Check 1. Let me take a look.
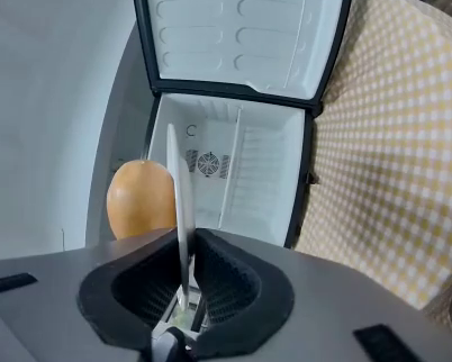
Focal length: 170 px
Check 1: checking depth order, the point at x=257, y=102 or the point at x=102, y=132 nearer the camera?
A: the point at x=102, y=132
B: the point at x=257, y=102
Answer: B
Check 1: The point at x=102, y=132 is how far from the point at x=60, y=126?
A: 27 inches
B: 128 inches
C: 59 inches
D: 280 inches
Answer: A
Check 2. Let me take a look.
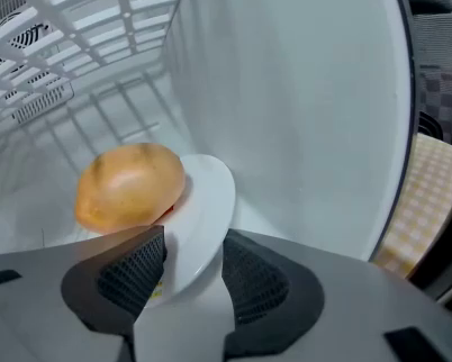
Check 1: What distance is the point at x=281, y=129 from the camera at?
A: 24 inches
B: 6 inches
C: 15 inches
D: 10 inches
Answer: A
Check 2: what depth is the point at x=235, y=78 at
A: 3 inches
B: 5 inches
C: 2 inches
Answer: A
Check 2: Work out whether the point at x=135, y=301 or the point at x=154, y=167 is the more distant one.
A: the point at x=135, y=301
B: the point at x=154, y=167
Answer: B
